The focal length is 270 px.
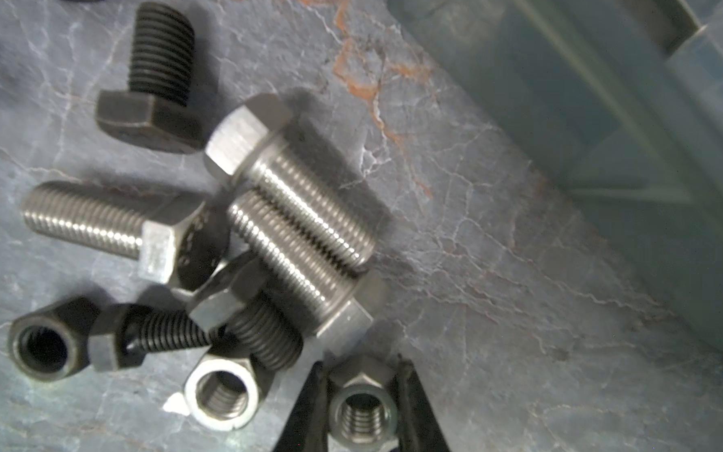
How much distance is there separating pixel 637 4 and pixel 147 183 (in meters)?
0.162

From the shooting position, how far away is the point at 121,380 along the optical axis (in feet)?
0.316

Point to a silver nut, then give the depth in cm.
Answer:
[362, 413], 9.2 cm

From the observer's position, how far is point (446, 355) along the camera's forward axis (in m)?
0.100

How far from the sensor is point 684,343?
0.104 meters

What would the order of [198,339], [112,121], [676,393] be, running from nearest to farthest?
[112,121] < [198,339] < [676,393]

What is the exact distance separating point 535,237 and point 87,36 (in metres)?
0.153

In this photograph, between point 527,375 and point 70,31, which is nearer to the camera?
point 70,31

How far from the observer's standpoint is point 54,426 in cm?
9.7

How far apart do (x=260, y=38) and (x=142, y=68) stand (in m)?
0.033

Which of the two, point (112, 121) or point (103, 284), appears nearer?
point (112, 121)

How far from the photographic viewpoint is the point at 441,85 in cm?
8.7

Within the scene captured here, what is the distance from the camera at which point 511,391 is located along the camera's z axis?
0.103 m

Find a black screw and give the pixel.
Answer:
(149, 102)

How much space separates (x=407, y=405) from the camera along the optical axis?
2.95 inches

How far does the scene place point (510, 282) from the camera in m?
0.097

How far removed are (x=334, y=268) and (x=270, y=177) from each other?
0.029 metres

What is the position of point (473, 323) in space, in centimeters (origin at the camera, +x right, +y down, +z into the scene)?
(4.0, 3.3, 9.9)

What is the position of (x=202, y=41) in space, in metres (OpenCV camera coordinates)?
(-0.048, -0.052, 0.082)
